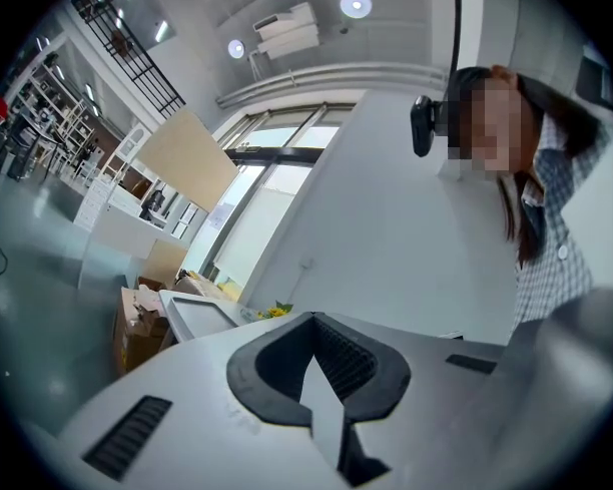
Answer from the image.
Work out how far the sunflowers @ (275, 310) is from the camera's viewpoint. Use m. 0.76
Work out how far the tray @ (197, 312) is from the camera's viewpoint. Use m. 0.57
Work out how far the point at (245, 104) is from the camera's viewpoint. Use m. 3.04
